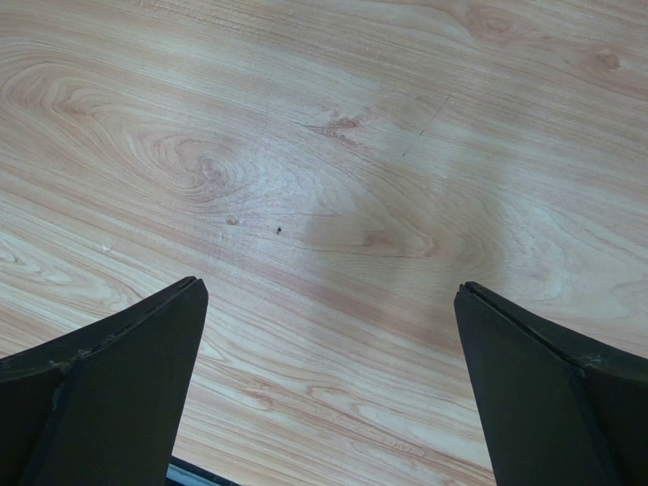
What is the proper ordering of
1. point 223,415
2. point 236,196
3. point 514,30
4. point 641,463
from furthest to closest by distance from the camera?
point 223,415, point 236,196, point 514,30, point 641,463

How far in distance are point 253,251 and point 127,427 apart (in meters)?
0.126

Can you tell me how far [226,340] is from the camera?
0.754 feet

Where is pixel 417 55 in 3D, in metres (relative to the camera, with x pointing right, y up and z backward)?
(0.040, 0.080, -0.184)

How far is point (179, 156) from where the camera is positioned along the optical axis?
215mm

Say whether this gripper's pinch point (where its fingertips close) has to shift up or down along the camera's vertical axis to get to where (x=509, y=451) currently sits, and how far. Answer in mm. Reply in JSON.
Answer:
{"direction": "down", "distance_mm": 34}

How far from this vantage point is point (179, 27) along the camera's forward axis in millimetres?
202

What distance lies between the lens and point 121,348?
3.68 inches

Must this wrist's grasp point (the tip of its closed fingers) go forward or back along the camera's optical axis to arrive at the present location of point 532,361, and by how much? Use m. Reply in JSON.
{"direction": "back", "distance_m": 0.058}

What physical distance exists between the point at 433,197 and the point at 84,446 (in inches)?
6.23

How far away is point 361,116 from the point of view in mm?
193

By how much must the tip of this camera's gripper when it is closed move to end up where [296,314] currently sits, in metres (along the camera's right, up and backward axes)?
(-0.015, -0.019, -0.069)

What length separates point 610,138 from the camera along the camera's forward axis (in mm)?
175

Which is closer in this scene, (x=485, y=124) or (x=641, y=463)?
(x=641, y=463)

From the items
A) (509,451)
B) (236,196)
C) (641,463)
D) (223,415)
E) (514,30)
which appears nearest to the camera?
(641,463)

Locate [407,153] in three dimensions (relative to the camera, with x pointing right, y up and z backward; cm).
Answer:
(3.7, 4.0, -19.3)

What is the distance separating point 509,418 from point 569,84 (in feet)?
0.460

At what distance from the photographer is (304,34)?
0.191 meters

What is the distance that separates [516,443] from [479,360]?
0.092 ft

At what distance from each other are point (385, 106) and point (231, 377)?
0.520 feet

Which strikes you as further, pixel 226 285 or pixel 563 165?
pixel 226 285

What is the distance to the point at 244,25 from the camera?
0.196 meters

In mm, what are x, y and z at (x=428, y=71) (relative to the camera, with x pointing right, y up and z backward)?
(45, 73, -184)

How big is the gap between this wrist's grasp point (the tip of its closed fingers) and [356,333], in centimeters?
7.2

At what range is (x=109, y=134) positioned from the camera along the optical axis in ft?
0.721

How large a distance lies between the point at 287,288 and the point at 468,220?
92mm

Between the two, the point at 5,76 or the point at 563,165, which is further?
the point at 5,76
